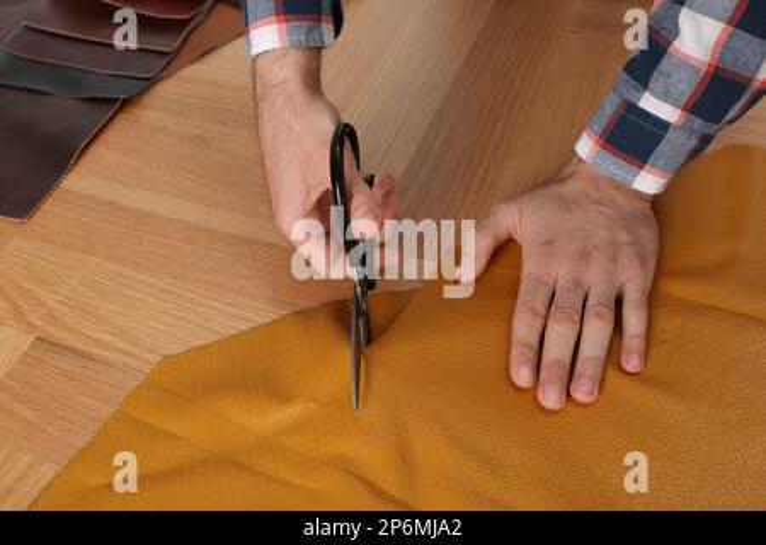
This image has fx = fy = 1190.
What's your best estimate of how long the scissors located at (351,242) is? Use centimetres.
about 21cm
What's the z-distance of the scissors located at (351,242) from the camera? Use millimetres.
about 851mm
